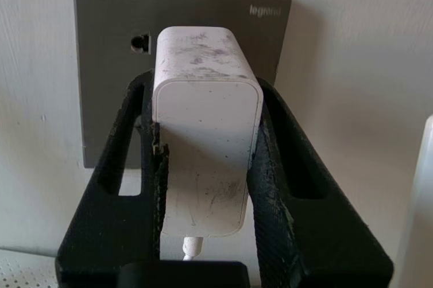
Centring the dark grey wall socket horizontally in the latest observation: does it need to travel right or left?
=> Right
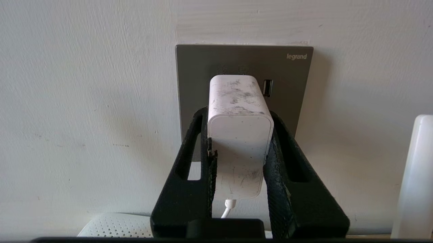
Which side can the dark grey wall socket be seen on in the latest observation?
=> Right
